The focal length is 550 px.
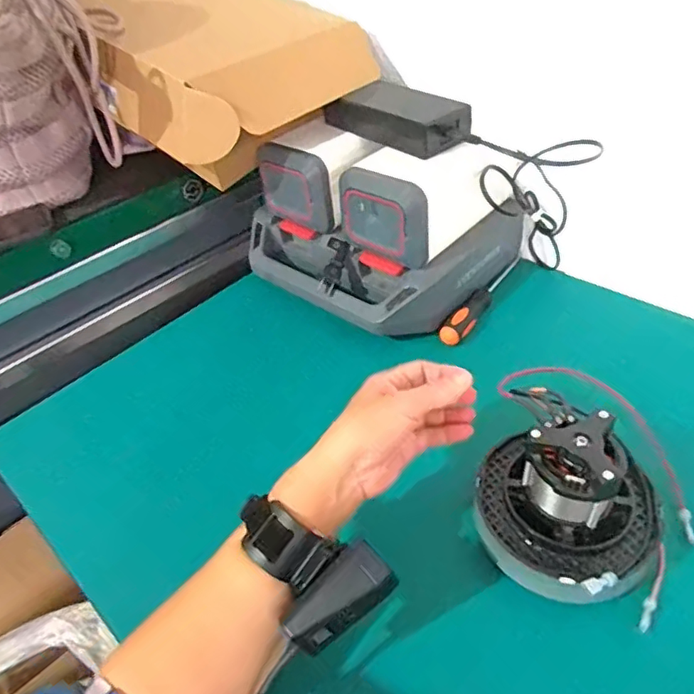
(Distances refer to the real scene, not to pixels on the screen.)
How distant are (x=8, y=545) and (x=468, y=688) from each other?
2.051ft

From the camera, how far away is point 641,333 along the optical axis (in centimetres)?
61.1

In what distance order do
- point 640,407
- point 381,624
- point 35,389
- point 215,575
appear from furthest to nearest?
point 35,389 > point 640,407 > point 381,624 > point 215,575

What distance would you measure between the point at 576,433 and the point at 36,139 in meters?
0.590

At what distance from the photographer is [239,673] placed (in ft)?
1.069

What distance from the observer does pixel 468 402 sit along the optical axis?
425 millimetres

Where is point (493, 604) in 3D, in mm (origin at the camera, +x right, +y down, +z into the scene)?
(106, 186, 398)

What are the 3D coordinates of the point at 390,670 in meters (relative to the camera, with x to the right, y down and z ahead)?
(0.029, 0.219, 0.373)

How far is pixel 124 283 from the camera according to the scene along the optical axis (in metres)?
0.716

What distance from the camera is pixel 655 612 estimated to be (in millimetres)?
377

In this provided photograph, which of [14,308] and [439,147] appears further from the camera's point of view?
[14,308]

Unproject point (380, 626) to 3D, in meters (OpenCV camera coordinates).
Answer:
(0.024, 0.199, 0.393)

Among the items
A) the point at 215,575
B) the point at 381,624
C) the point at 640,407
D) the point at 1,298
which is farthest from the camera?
the point at 1,298

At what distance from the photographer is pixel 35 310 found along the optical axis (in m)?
0.639

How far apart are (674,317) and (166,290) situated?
632 millimetres

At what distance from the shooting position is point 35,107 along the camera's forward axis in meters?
0.556

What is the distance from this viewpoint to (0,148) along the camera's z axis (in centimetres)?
55.4

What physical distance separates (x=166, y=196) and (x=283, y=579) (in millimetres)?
512

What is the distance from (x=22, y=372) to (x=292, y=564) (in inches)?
19.16

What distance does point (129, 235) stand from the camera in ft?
2.239

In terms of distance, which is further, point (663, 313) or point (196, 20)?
point (196, 20)

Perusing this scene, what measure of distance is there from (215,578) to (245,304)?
1.332ft
